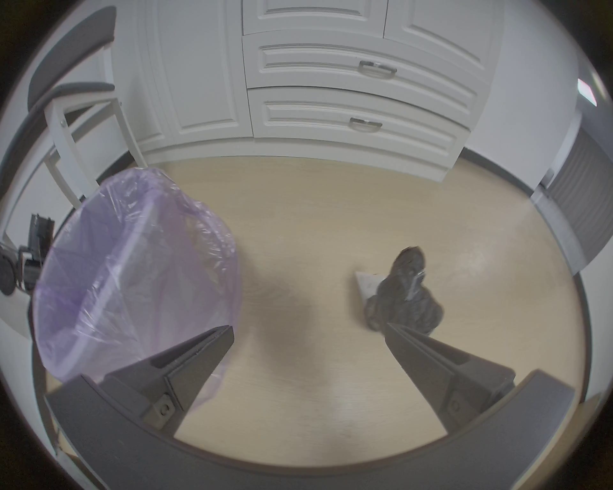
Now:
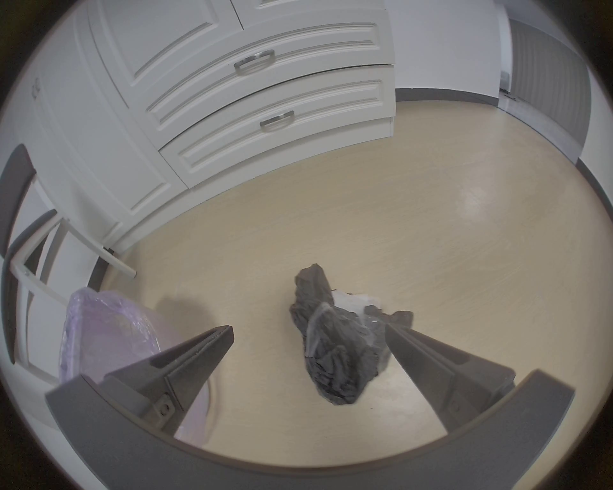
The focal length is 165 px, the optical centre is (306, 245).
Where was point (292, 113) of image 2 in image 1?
[380, 125]
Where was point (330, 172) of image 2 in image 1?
[386, 187]
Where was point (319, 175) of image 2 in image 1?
[377, 185]
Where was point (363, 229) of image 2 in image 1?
[403, 243]
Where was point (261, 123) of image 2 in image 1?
[351, 119]
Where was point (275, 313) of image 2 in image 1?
[321, 278]
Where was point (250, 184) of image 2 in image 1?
[312, 162]
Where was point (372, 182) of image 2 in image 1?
[417, 211]
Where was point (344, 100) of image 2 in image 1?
[422, 137]
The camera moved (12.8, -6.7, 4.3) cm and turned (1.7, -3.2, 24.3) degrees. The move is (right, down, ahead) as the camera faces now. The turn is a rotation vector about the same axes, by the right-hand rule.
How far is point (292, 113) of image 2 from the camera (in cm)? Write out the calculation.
Same point in image 1: (380, 125)
Lens distortion: too large to triangulate
Depth ≈ 41.0 cm
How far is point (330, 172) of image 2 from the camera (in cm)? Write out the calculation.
Same point in image 1: (386, 187)
Lens distortion: too large to triangulate
Depth ≈ 47.1 cm
